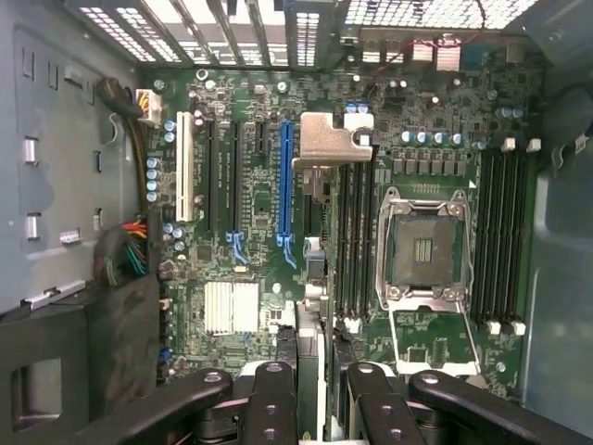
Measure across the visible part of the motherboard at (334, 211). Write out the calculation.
Actual size ~ 31.3 cm
Opposite edges: (150, 199), (530, 224)
Size in the image = sqrt((530 - 150)**2 + (224 - 199)**2) = 381 px
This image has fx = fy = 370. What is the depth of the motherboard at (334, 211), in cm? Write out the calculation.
Distance = focal length * actual size / size in the image = 370 * 31.3 / 381 = 30.4 cm
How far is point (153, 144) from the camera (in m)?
0.298
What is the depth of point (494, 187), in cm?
29.5
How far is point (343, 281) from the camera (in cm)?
30.4
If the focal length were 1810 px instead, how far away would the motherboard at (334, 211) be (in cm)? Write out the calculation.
Distance = focal length * actual size / size in the image = 1810 * 31.3 / 381 = 148.7 cm
